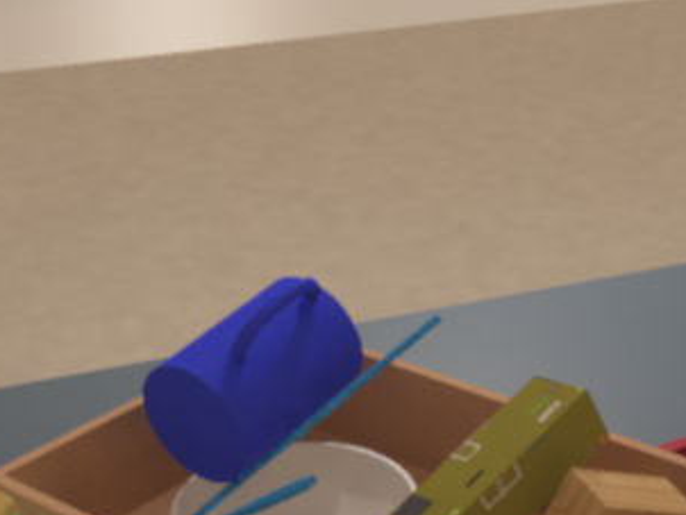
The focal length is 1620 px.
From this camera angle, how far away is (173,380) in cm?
96.7

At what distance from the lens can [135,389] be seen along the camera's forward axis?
1.222 metres

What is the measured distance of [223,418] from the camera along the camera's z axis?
3.128ft

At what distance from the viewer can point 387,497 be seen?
3.329 feet

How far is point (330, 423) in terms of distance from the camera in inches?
44.73

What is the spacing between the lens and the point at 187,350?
38.45 inches

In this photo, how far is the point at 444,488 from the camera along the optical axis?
88.9 centimetres
